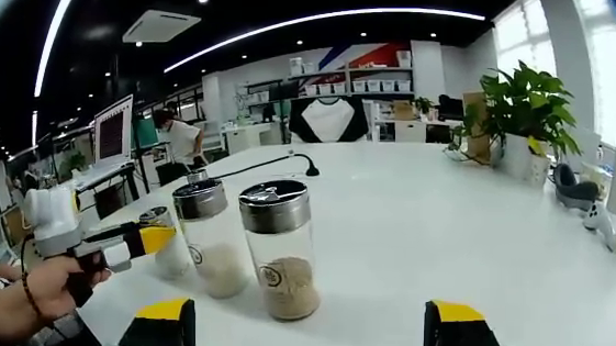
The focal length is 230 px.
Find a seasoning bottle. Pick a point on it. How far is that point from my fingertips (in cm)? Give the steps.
Where the fingertips would meet: pixel (329, 293), depth ≈ 12.8 cm
Seasoning bottle: pixel (276, 213), depth ≈ 15.3 cm
Forward = object depth − fingertip depth = 15.3 − 12.8 = 2.5 cm
Right of the fingertips ≈ -3.4 cm
Down from the fingertips ≈ -4.5 cm
Total distance = √(forward² + right² + down²) = √(2.5² + (-3.4)² + (-4.5)²) = 6.2 cm
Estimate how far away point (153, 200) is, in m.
0.579
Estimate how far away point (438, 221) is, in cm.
33.7
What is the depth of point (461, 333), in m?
0.063
